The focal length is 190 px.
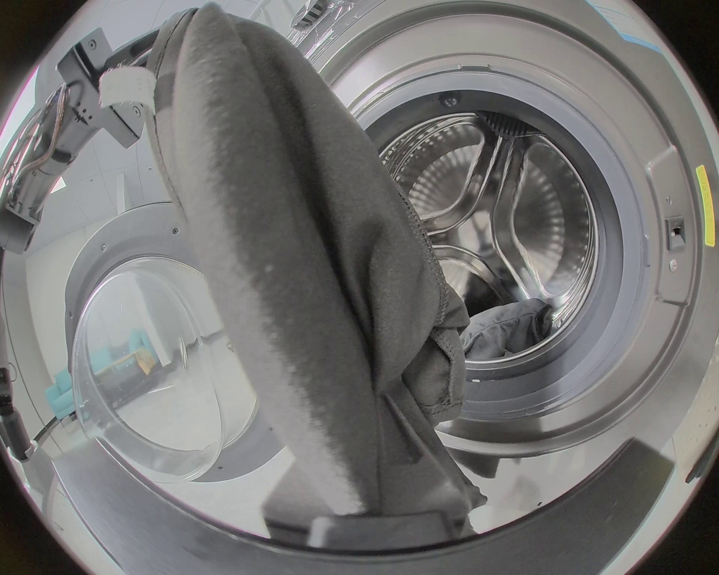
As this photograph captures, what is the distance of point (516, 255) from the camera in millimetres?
315

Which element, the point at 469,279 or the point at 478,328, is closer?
the point at 478,328

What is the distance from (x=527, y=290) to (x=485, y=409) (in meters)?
0.291

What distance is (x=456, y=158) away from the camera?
337 mm

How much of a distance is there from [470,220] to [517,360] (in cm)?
27.9

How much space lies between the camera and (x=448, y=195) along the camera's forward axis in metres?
0.365

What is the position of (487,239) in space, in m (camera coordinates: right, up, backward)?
(0.253, 0.095, -0.340)

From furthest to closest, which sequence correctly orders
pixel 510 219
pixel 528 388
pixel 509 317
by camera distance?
pixel 510 219, pixel 509 317, pixel 528 388

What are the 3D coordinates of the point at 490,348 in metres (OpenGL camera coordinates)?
(0.206, -0.097, -0.265)

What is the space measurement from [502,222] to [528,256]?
85mm

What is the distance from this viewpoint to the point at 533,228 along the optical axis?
0.939 ft

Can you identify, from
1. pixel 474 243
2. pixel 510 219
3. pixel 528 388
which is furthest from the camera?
pixel 474 243

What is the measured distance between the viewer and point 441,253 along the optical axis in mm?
416

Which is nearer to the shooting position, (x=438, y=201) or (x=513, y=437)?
(x=513, y=437)

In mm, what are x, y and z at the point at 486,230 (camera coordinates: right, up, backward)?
(249, 112, -335)

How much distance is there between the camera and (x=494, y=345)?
0.261 metres

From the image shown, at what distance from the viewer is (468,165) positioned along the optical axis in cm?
32.2

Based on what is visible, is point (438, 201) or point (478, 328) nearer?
point (478, 328)

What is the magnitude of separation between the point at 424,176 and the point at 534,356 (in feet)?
1.338

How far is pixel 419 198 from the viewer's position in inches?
16.43

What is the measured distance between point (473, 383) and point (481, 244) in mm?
272

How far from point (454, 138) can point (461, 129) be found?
0.084 feet

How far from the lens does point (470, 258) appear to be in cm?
37.5
